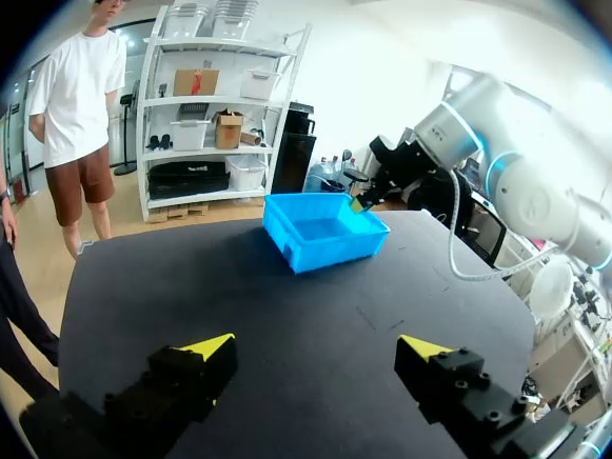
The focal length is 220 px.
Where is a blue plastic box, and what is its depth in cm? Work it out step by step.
Location: (316, 231)
Edges: (270, 234), (389, 230)
Span in pixels = sqrt((389 - 270)^2 + (234 - 230)^2) = 119 px
Real span: about 24.8 cm
Distance from the camera = focal length * real span / span in pixels = 220 * 24.8 / 119 = 45.8 cm
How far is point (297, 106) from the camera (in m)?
1.74
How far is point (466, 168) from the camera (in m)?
2.09
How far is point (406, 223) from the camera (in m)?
0.70
